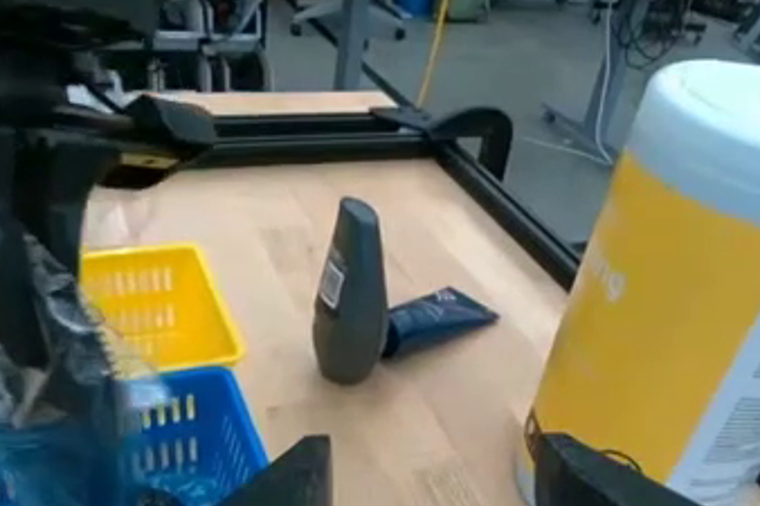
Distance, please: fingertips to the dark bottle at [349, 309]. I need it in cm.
29.1 cm
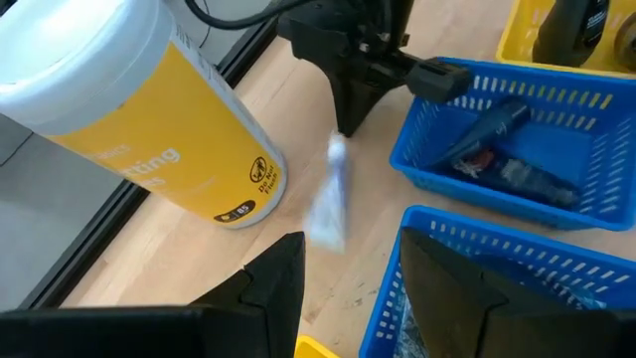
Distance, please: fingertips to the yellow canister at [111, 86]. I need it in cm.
14.1 cm
